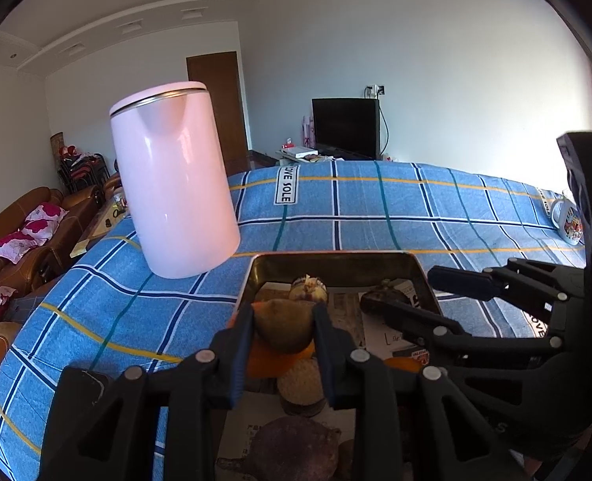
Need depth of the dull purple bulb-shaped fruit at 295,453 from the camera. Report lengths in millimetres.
Around 75 mm
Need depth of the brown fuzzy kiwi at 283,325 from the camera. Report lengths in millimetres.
Around 102 mm
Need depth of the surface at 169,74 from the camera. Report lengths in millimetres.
Around 2834 mm
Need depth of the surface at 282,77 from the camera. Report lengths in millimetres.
Around 2500 mm
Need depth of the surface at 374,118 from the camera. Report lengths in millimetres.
Around 1397 mm
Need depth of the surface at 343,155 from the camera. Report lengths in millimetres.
Around 1825 mm
